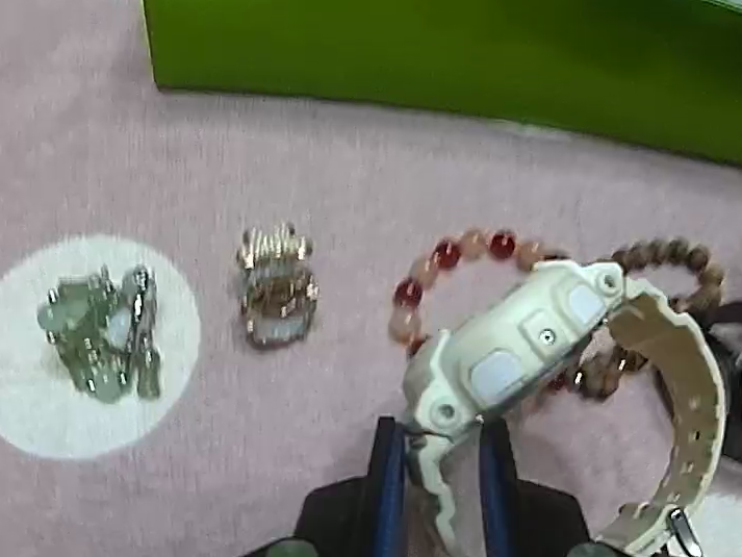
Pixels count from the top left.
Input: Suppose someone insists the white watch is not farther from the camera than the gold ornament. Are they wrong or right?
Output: right
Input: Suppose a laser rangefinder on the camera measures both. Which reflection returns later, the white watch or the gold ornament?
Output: the gold ornament
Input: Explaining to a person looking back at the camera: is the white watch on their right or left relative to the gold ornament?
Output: left
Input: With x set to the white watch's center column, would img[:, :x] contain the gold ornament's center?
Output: yes
